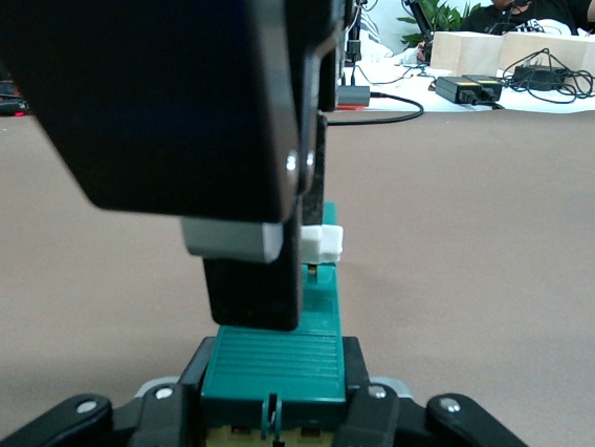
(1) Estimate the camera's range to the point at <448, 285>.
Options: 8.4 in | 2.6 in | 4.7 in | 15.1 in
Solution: 8.4 in
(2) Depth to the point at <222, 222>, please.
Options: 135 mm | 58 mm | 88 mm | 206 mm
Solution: 88 mm
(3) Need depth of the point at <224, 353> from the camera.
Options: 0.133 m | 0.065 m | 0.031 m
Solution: 0.133 m
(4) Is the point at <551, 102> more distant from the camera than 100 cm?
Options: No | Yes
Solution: No
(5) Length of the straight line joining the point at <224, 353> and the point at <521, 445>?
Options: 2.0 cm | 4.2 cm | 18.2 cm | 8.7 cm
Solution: 8.7 cm
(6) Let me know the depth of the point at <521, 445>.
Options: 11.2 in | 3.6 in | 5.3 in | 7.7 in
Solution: 3.6 in
